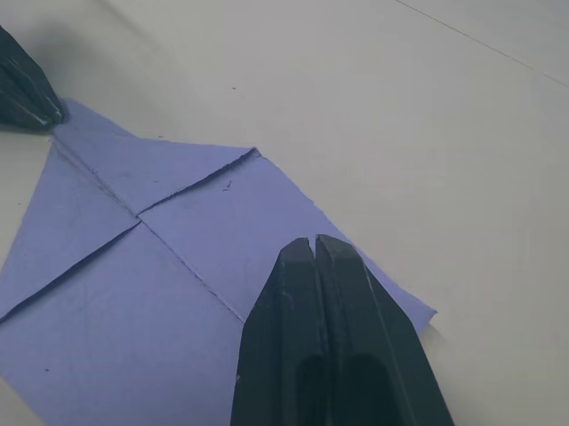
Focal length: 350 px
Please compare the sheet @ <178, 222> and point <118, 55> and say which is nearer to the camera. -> The sheet @ <178, 222>.
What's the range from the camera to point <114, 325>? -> Around 3.7 inches.
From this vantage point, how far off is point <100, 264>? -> Around 4.0 inches.
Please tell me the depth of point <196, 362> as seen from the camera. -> Around 3.5 inches.
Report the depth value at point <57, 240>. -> Around 4.1 inches.
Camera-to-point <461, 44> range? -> Around 7.8 inches.
